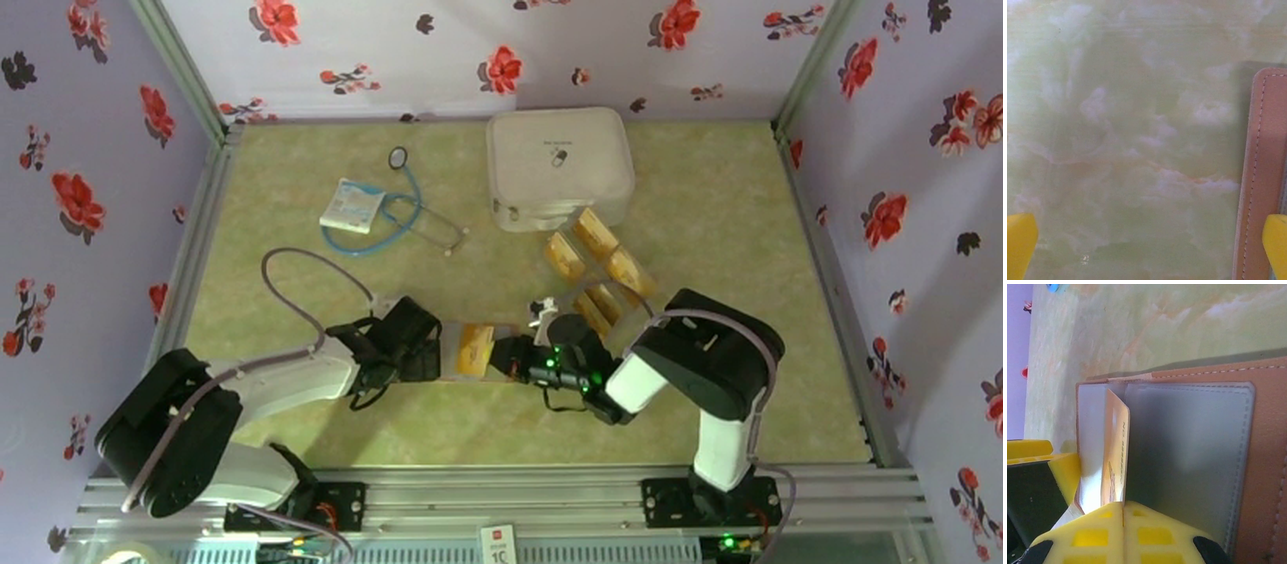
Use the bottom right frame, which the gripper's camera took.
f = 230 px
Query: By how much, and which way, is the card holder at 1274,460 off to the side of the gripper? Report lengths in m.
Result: right by 0.042
